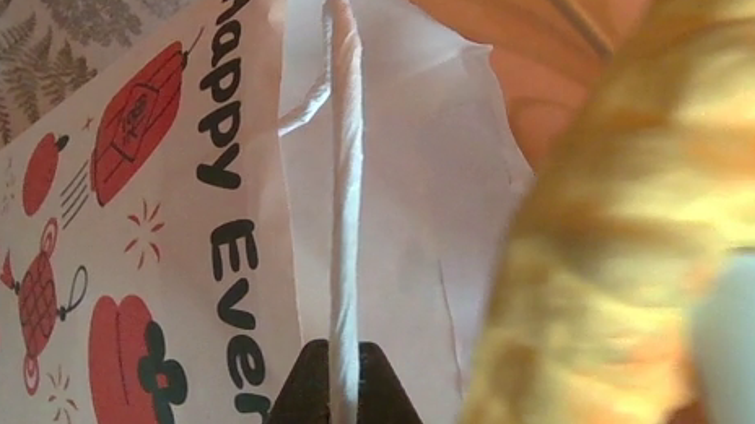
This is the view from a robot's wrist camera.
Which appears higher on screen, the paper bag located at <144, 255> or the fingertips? The paper bag located at <144, 255> is higher in the 2D image.
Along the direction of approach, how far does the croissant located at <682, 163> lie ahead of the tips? That'd be 39mm.
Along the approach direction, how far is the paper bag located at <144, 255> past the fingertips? 80mm in the pointing direction.
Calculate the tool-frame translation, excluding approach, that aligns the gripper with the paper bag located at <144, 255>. The gripper should go 56mm left and 36mm down.
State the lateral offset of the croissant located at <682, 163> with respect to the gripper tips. Roughly 67mm right.
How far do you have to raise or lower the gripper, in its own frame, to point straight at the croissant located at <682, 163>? Should be 16mm up.
